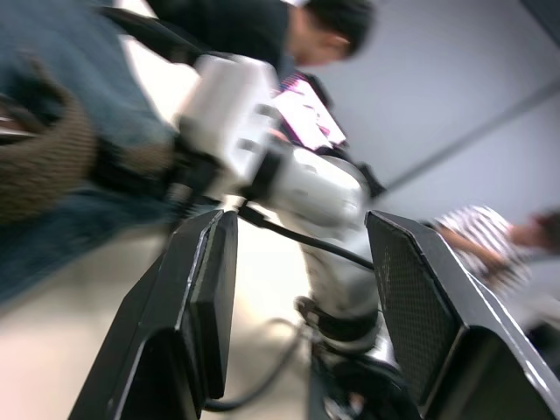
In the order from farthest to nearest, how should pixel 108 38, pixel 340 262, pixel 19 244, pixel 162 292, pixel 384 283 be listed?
1. pixel 108 38
2. pixel 340 262
3. pixel 19 244
4. pixel 384 283
5. pixel 162 292

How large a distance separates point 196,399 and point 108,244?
16.8 cm

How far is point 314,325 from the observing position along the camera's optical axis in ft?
1.094

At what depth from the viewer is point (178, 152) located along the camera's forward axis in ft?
0.629

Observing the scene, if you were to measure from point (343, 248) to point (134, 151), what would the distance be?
0.160 meters

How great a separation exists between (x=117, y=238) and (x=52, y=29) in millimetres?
197

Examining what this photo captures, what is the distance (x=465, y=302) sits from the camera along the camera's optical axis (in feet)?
0.188

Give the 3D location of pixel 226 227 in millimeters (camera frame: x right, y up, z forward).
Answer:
(-11, -4, 77)

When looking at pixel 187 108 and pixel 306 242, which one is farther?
pixel 306 242

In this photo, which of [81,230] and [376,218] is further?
[81,230]

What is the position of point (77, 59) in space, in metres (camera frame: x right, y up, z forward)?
(-0.168, 0.125, 0.289)

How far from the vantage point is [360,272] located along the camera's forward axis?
270 mm

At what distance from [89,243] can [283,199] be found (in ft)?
0.394

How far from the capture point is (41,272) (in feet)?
0.525

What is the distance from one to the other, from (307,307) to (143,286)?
0.292m

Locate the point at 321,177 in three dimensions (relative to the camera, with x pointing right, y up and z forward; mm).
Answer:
(30, 22, 238)

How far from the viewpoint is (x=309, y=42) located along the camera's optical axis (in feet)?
2.915

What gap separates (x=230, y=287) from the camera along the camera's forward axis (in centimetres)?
7.6

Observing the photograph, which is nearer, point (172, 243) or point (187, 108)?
point (172, 243)

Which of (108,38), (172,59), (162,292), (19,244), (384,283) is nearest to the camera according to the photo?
(162,292)

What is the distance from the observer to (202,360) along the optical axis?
64 millimetres

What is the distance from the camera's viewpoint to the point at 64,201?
0.181 m

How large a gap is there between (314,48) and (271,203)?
0.779 metres
